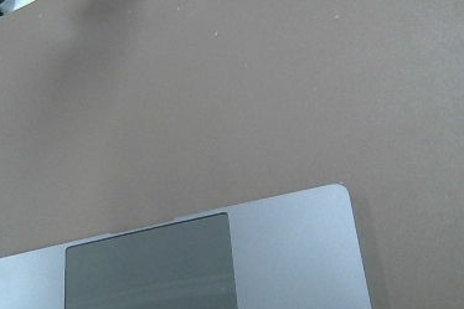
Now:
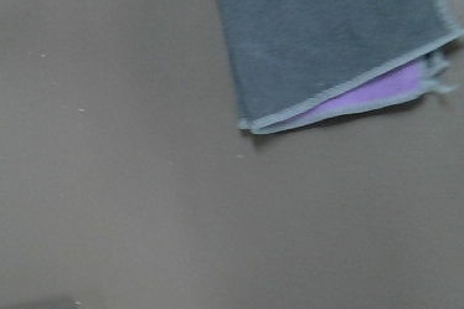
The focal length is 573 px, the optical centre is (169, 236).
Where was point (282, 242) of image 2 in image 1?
out of view
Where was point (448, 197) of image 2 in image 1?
out of view
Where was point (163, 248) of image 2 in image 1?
[437, 121]
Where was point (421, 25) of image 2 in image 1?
out of view
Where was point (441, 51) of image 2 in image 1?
out of view
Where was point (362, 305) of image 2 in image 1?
out of view
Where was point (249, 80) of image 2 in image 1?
out of view
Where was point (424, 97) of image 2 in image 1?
out of view
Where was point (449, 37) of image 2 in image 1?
out of view
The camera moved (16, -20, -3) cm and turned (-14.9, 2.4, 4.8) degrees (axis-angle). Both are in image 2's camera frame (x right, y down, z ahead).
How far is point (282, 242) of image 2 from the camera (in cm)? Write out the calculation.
In image 1: out of view, so can't triangulate
Estimated depth ≈ 36.4 cm
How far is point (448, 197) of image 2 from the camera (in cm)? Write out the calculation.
In image 1: out of view, so can't triangulate
Estimated depth ≈ 33.1 cm
